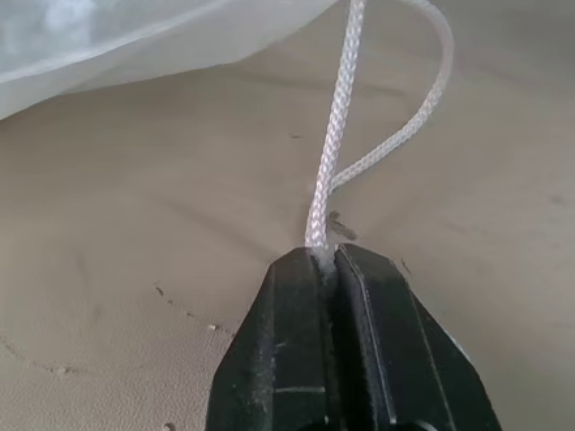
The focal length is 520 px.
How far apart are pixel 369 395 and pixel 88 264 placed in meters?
0.069

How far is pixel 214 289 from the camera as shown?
0.102 meters

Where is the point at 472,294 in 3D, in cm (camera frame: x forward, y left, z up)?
(10.3, -3.7, -1.6)

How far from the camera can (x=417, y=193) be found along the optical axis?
116 millimetres

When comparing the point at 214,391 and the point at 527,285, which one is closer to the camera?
the point at 214,391

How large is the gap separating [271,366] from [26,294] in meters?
0.063

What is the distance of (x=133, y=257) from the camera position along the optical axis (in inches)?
4.20

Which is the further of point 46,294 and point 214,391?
point 46,294

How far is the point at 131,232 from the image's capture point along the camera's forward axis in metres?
0.110

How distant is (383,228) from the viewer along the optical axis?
0.361 feet

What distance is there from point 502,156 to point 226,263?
0.070m

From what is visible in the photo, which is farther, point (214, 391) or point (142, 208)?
point (142, 208)

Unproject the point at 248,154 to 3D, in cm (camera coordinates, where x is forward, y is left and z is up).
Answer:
(12.0, 0.9, 1.4)

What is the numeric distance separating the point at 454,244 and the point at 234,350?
60 millimetres

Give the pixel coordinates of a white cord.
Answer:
(337, 137)

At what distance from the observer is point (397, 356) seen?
64mm

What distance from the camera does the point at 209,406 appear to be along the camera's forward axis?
0.062m

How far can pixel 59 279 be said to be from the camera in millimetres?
103
